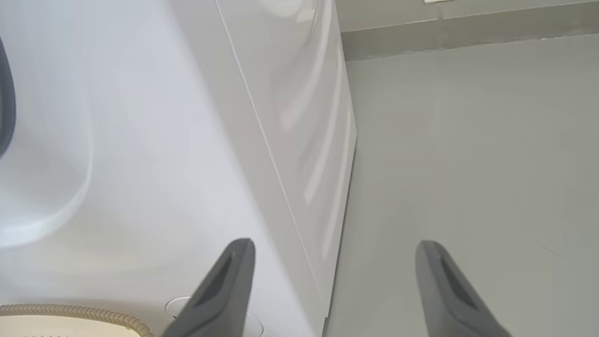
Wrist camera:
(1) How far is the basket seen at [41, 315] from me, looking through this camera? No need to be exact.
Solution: 46 cm
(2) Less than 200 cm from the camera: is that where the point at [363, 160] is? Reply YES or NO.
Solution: YES
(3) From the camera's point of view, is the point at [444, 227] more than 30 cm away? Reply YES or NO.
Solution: YES
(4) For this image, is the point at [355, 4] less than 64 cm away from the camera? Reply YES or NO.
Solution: NO
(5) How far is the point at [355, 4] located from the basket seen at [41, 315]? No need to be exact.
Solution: 107 cm
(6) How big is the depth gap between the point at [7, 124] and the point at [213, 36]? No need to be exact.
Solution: 6 cm
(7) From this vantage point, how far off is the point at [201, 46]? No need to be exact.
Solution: 26 cm
